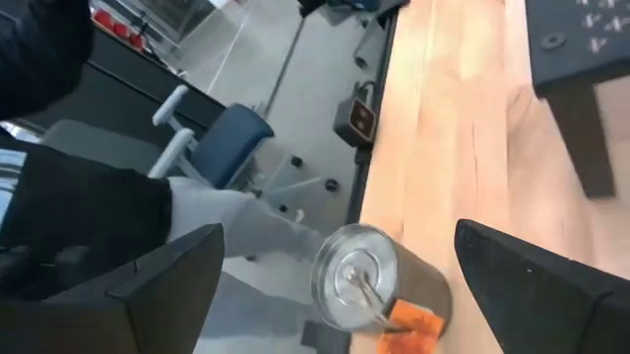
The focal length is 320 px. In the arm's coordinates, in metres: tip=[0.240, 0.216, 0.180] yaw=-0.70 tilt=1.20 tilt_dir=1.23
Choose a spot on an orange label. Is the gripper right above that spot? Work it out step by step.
Orange label: at (427, 325)
Where the gripper would land: (513, 340)
Error right in the image: about -0.038 m
Error up in the image: about 0.006 m
Image right, in the arm's axes = (cos(yaw), sin(yaw)) = (cos(-0.70), sin(-0.70)) = (0.765, -0.644)
Image up, in the arm's axes = (-sin(yaw), cos(yaw)) = (0.644, 0.765)
Move = error right * image right + error up * image up = -0.038 * (0.765, -0.644) + 0.006 * (0.644, 0.765) = (-0.025, 0.029) m
Target = tip + move = (0.240, 0.216) + (-0.025, 0.029) = (0.215, 0.245) m
Length of the move = sqrt((-0.025)^2 + 0.029^2) = 0.038 m
Lined up (within 0.02 m)? 0.038 >= 0.02, so no
